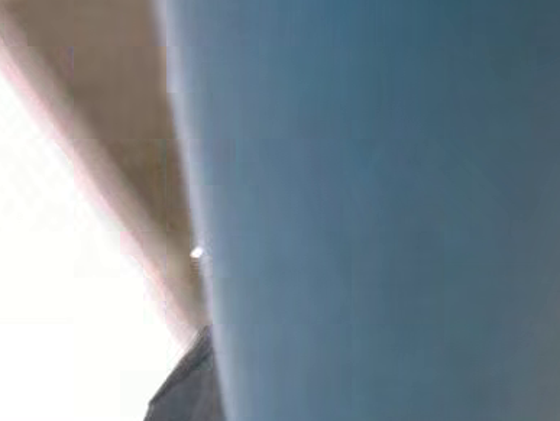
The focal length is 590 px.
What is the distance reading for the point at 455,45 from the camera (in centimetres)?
3.5

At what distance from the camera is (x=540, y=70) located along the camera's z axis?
0.034 meters

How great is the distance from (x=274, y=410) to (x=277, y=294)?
0.044 ft

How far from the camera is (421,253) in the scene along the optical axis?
4.1cm

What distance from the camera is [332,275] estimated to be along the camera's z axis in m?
0.045

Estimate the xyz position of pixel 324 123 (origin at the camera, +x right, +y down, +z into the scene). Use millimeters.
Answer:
(3, -6, 40)

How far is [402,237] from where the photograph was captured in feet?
0.136

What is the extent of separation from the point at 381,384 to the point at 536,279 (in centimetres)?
1.6

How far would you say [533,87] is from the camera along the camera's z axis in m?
0.035

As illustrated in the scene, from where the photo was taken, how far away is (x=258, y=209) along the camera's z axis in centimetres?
4.7

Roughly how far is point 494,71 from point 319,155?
0.013m

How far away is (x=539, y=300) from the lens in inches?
1.60

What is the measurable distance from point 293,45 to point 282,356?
0.090ft

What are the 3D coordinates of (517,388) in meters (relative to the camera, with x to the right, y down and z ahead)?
(0.019, 0.014, 0.045)

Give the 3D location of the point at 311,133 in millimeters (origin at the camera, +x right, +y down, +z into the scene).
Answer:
(2, -5, 41)

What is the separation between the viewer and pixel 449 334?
44mm

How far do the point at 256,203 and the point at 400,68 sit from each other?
0.054 feet

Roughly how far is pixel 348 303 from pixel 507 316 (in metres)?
0.012
